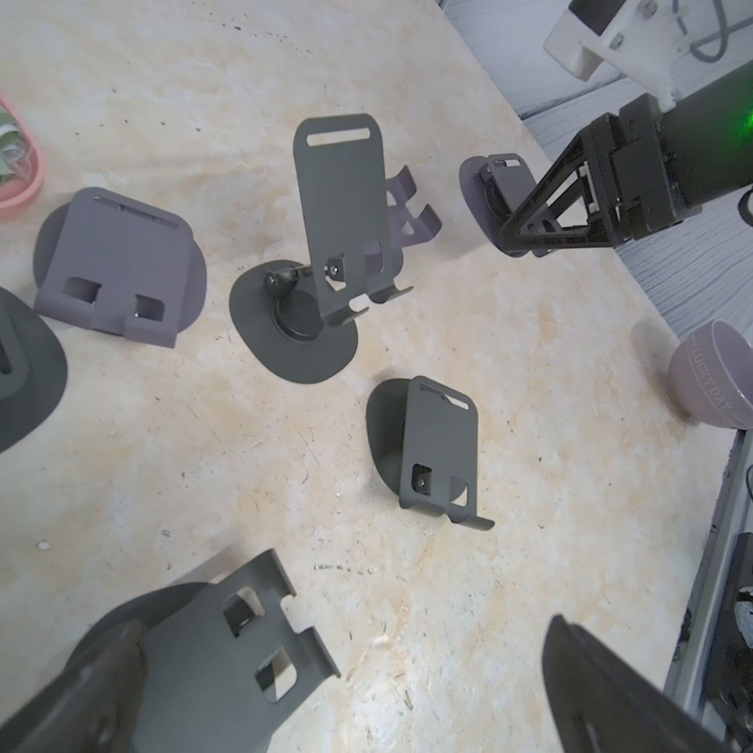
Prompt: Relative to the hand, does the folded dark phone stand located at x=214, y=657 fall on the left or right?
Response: Left

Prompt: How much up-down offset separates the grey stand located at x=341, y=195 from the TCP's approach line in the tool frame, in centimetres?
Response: Up 7.9 cm

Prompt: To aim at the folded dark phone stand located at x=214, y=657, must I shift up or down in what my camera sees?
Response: Down

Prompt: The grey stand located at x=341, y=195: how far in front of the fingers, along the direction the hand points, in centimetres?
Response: 15.1 cm

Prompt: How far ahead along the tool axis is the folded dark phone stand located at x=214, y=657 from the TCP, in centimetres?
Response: 4.1 cm

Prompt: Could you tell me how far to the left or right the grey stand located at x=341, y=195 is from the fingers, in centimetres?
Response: Right 0.3 cm

